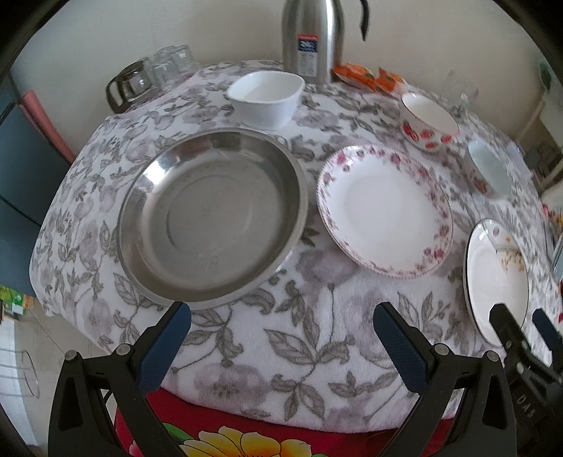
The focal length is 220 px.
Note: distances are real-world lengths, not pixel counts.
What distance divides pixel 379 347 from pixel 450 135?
1.051ft

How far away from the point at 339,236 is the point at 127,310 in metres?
0.270

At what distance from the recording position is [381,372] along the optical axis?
17.8cm

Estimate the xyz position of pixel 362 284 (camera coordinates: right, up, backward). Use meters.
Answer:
(0.087, -0.045, -0.215)

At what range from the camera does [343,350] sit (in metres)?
0.191

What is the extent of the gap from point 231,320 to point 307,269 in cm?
9.5

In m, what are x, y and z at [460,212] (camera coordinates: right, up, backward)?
(0.270, 0.044, -0.240)

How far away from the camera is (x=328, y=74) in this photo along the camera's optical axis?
34.4 cm

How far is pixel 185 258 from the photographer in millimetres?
235

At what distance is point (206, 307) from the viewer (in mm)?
180

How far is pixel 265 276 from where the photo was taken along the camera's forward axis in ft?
0.628

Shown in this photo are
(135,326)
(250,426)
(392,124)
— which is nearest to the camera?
(250,426)

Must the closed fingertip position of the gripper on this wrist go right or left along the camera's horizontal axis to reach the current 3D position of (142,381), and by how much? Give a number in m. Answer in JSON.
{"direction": "left", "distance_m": 0.050}

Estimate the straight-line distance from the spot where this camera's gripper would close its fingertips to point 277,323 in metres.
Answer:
0.089

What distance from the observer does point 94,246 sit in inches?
9.72

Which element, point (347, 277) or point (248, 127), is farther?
point (248, 127)

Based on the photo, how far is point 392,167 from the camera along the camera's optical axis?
0.856ft

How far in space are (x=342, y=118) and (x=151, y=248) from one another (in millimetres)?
354

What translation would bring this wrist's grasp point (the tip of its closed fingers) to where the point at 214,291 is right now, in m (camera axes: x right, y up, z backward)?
(-0.068, -0.017, -0.082)

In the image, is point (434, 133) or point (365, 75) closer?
point (434, 133)

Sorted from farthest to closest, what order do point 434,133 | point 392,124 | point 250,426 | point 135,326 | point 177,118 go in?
point 177,118, point 392,124, point 434,133, point 135,326, point 250,426

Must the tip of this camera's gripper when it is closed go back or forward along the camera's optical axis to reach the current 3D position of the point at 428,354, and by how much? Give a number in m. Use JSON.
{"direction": "back", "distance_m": 0.071}

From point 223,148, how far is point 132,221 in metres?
0.162

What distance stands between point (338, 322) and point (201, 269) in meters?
0.157

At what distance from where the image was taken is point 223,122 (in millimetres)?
316

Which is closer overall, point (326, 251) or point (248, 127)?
point (326, 251)

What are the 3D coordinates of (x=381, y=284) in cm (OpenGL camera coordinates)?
(11.0, -4.7, -21.3)
